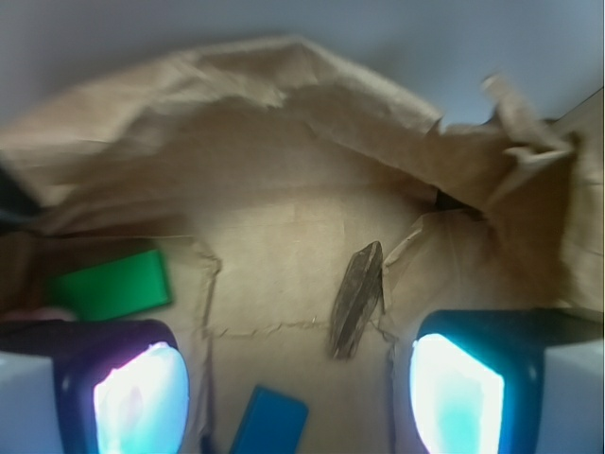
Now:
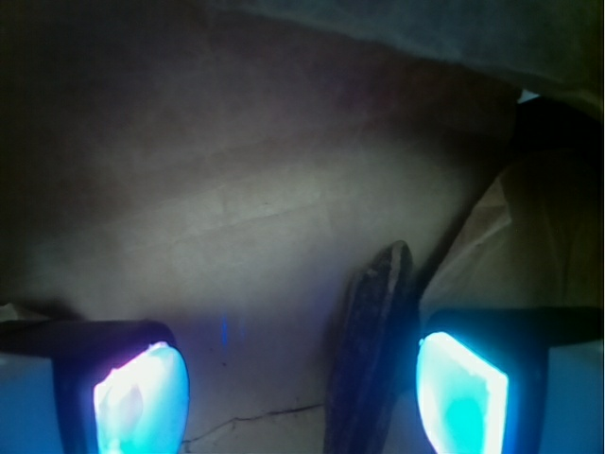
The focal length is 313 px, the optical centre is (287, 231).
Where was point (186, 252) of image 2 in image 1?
[273, 231]
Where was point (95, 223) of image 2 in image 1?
[231, 209]
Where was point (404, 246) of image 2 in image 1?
[378, 243]
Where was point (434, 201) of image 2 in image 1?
[396, 227]
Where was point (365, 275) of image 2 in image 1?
[358, 254]
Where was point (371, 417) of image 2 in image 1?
[354, 320]
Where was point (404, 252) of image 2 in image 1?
[378, 245]
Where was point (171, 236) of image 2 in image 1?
[267, 222]
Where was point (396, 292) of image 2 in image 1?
[372, 262]
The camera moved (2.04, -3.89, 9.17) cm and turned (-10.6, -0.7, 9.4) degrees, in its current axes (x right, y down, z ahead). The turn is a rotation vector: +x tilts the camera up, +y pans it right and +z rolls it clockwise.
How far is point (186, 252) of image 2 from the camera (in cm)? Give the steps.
Same point in image 1: (273, 231)
Lens distortion: small
Without the rotation = (273, 231) rotated by (10.6, 0.7, -9.4) degrees = (272, 175)
Shift in x = 272 − 186 = 86 px
Pixels from centre = 272 − 287 = -15 px
Depth = (focal length × move right − pixels from centre × move ahead) ÷ shift = (313 × 2.04 − (-15) × 9.17) ÷ 86 = (638.52 − (-137.55)) ÷ 86 = 776.07 ÷ 86 = 9.0 cm
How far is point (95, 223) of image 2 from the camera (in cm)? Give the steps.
Same point in image 1: (231, 209)
Lens distortion: too large to triangulate
Estimated depth ≈ 8.8 cm
